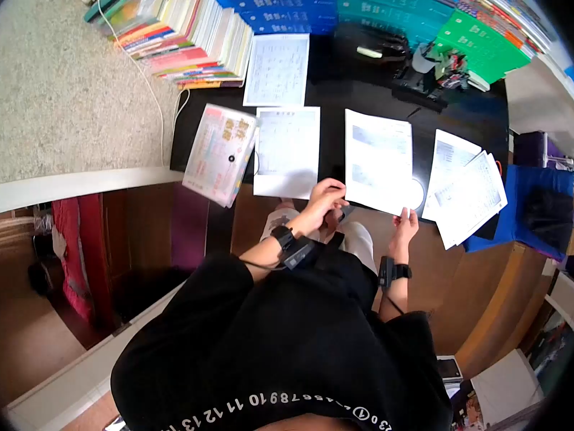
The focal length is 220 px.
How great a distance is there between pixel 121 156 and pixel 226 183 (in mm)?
382

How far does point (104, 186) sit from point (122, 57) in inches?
16.73

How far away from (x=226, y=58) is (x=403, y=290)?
2.546ft

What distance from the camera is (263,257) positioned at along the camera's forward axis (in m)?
0.43

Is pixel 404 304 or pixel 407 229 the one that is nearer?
pixel 404 304

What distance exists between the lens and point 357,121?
22.92 inches

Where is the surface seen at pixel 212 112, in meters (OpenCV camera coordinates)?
(-0.259, -0.367, 0.690)

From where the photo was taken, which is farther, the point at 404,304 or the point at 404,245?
the point at 404,245

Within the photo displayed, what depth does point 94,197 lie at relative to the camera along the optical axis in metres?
1.40

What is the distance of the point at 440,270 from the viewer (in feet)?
4.28

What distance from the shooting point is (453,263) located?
1264 mm

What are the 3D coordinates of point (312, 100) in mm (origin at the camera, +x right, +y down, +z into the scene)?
(164, -692, 1199)

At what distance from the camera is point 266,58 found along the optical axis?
2.050ft

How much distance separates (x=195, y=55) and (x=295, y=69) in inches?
12.89

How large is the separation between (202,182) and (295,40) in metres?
0.61

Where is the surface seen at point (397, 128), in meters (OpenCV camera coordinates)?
(0.343, -0.260, 0.575)

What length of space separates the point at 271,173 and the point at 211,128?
0.27m

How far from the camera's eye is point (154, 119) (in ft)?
2.11

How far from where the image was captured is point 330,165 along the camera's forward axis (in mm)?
1344

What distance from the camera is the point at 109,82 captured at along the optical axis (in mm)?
393
